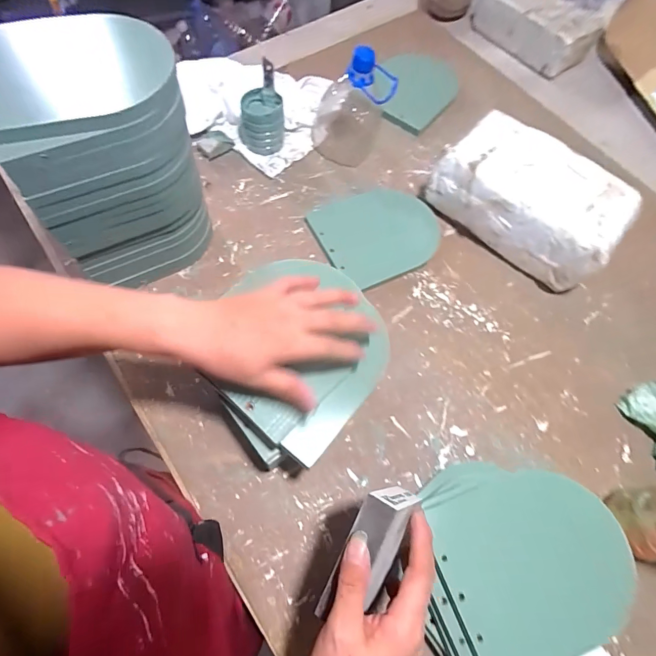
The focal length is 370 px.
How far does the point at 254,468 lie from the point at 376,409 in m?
0.163

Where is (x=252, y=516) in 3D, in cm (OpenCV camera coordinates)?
(-8.5, 21.0, 38.6)

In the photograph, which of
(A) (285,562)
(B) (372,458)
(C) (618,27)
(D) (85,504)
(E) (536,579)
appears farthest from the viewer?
(C) (618,27)

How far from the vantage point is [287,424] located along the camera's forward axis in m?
0.327

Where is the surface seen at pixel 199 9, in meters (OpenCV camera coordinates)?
(-0.436, -1.036, 1.346)

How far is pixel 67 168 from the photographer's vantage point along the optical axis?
340mm

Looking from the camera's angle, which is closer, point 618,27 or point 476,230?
point 476,230

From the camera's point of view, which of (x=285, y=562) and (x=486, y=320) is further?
(x=486, y=320)

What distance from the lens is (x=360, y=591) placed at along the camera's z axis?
9.07 inches

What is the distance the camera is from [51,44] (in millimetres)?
393

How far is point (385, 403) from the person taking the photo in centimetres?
46.2

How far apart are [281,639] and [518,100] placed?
2.966 feet

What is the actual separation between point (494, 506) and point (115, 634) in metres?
0.324

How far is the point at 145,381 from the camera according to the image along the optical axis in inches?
17.57

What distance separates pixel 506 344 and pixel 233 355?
1.280ft

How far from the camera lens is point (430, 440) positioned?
0.446 metres

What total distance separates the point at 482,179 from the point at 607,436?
0.358m

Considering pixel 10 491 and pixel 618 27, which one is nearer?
pixel 10 491

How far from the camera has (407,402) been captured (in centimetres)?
46.6

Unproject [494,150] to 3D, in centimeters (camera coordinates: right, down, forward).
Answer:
(21.1, -22.1, 52.4)

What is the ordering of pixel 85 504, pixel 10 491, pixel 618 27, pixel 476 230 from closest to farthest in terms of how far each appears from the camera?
pixel 10 491 < pixel 85 504 < pixel 476 230 < pixel 618 27

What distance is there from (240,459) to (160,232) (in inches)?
11.33

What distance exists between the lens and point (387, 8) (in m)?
0.883
